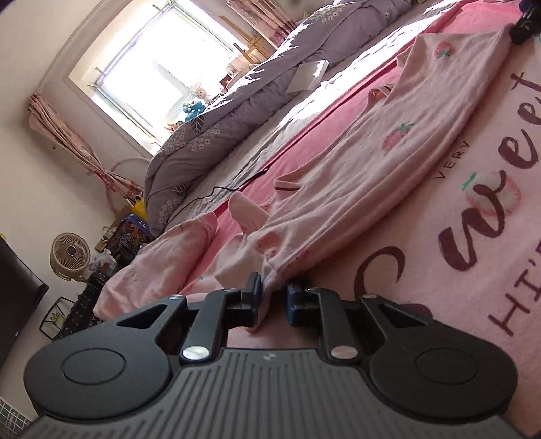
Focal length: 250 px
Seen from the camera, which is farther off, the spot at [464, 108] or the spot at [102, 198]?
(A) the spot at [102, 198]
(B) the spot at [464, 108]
A

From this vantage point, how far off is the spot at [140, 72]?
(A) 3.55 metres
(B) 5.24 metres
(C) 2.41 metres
C

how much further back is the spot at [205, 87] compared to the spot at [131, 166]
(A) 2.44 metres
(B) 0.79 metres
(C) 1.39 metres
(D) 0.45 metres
D

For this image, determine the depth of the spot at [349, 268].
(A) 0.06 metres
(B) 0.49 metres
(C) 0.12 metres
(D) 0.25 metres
C

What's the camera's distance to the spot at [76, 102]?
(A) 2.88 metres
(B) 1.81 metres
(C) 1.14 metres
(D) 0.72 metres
B

